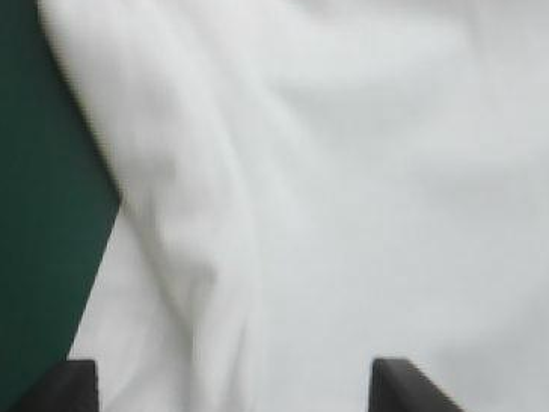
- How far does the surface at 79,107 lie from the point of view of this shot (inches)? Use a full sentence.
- The z-distance from the camera to the surface at 79,107 is 10.3 in.
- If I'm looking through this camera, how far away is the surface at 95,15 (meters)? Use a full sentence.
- The camera sees the surface at 95,15 at a depth of 0.262 m.
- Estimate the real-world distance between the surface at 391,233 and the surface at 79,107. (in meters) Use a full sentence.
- The surface at 391,233 and the surface at 79,107 are 0.121 m apart.
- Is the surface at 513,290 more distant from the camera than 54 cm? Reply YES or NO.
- NO
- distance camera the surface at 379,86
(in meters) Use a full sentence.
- In camera coordinates, the surface at 379,86 has a depth of 0.283 m.
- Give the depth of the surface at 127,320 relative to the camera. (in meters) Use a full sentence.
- The camera is separated from the surface at 127,320 by 0.249 m.
